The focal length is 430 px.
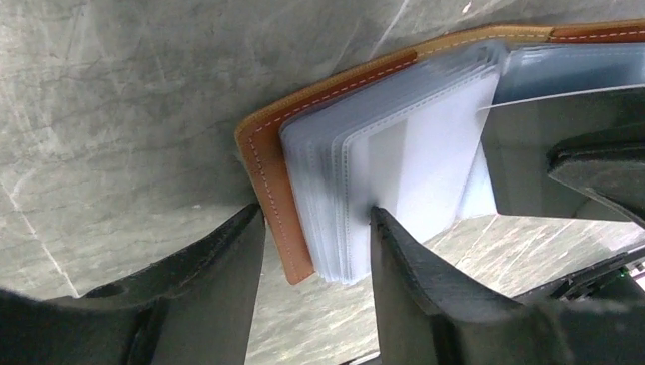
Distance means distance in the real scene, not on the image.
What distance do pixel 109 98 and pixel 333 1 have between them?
57 mm

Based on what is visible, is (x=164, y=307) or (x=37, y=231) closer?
(x=164, y=307)

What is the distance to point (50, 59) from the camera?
88 millimetres

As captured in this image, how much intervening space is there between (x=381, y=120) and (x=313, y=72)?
0.023m

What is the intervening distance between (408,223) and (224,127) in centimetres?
8.3

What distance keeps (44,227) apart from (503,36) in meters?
0.144

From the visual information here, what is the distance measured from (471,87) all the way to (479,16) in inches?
0.90

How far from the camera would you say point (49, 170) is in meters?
0.108

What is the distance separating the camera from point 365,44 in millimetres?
118

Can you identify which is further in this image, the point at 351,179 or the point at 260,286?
the point at 260,286

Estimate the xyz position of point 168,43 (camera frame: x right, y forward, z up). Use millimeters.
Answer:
(-34, 95, 31)

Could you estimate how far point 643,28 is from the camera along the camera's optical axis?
123 millimetres

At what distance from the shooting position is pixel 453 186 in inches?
6.53

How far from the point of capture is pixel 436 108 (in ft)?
0.405

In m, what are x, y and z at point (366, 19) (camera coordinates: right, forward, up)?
(0.012, 0.111, 0.043)

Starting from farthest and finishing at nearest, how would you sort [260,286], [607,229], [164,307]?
[607,229]
[260,286]
[164,307]

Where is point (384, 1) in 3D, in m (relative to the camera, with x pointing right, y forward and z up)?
(0.016, 0.109, 0.047)

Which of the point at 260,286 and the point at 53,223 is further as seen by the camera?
the point at 260,286

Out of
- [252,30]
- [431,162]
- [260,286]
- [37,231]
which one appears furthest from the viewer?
[260,286]

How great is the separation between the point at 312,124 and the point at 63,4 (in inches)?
2.43

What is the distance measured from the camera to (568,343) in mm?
32

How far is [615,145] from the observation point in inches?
5.50

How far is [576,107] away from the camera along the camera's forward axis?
136mm
